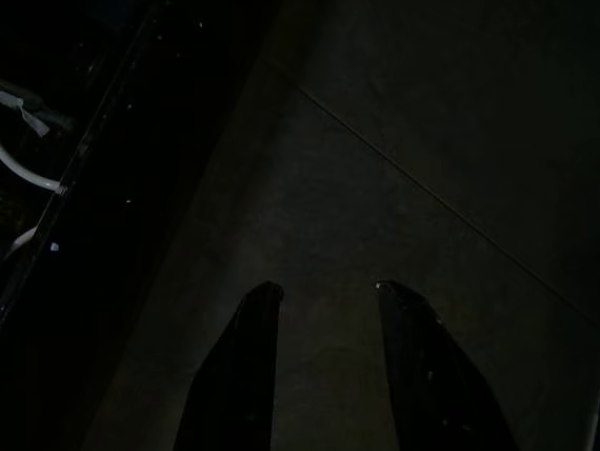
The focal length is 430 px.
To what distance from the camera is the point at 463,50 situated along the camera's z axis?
487mm

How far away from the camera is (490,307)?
1.706ft

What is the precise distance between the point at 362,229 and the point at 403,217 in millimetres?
55

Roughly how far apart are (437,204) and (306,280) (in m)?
0.182

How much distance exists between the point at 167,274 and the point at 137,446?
136 mm

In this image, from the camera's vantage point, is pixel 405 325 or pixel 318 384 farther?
pixel 318 384

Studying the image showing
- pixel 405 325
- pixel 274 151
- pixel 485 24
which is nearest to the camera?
pixel 405 325

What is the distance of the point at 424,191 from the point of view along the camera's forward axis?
1.524 ft

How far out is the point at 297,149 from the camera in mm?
393

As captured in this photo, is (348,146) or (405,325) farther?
(348,146)

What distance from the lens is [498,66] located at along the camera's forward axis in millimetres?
516

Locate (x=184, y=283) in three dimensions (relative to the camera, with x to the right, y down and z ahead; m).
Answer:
(-0.093, 0.047, 0.344)

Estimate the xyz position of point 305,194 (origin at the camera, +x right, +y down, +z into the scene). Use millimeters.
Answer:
(6, -29, 396)

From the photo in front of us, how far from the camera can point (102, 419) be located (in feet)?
1.044

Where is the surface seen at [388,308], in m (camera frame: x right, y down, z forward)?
(0.021, 0.020, 0.101)

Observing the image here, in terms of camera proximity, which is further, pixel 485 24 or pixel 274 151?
pixel 485 24

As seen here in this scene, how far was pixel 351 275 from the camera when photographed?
16.37 inches

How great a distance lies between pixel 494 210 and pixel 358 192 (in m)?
0.205

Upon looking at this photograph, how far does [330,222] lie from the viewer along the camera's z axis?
0.407 meters

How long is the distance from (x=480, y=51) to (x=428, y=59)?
0.086 m

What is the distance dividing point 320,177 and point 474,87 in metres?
0.238

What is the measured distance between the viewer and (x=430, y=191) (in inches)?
18.48

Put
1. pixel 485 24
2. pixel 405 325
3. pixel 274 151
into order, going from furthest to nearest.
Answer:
pixel 485 24 → pixel 274 151 → pixel 405 325
